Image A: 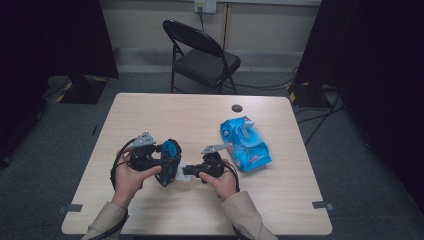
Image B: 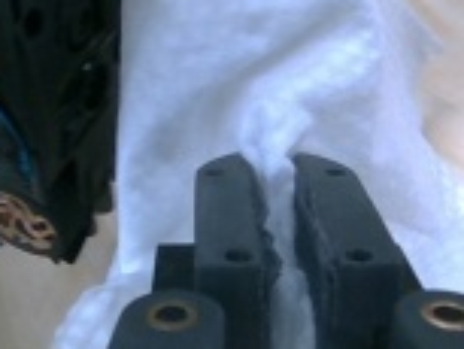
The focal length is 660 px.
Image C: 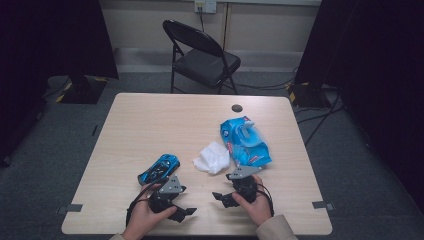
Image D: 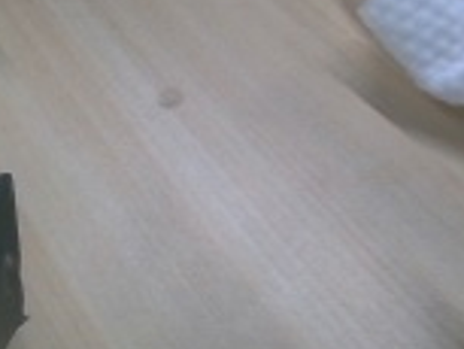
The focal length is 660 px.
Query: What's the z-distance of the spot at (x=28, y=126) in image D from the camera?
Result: approximately 156 mm
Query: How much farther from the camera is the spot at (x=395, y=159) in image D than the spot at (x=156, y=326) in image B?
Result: 76 mm
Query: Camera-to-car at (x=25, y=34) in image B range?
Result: approximately 96 mm
